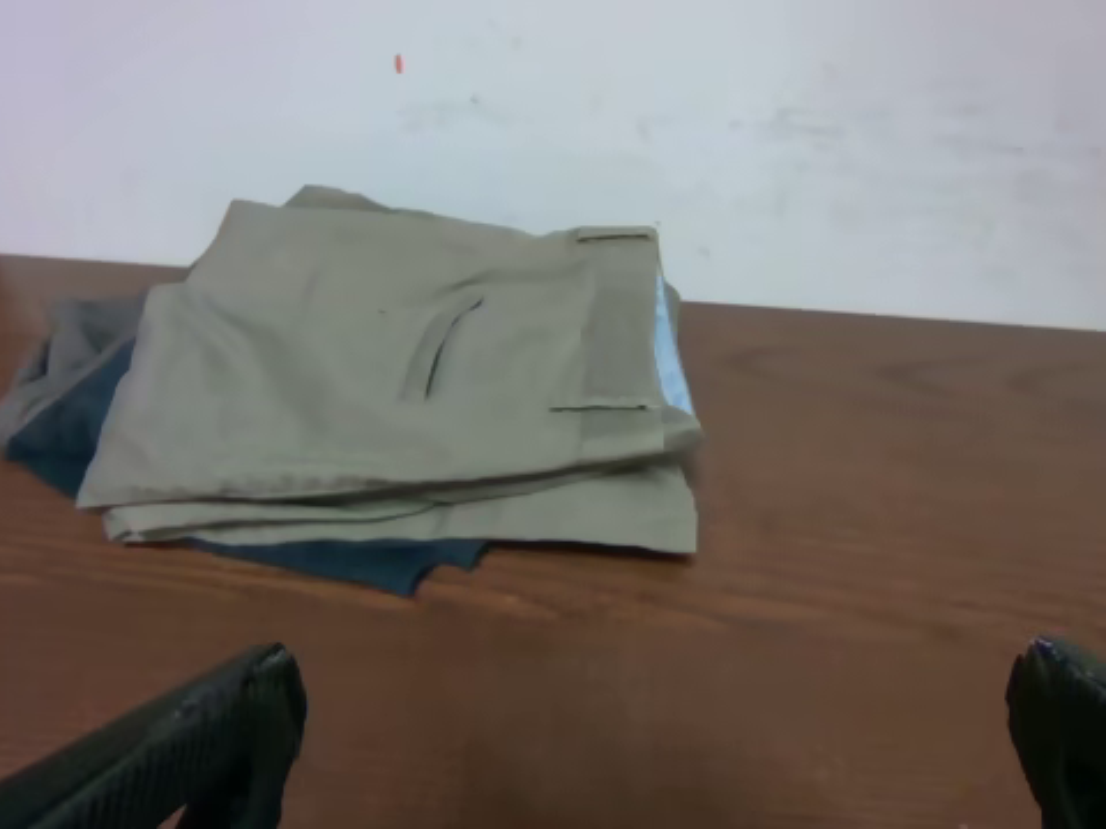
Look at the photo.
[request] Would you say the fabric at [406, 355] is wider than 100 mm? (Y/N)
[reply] Y
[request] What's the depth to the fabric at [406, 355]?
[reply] 360 mm
